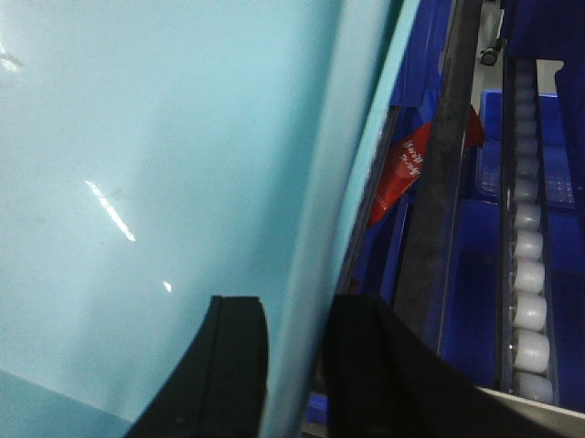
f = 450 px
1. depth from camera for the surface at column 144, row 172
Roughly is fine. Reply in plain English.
The camera is separated from the surface at column 144, row 172 by 20 centimetres.
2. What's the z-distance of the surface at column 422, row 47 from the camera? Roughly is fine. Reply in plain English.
The z-distance from the camera to the surface at column 422, row 47 is 55 centimetres.
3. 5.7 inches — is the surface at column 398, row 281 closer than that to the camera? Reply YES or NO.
NO
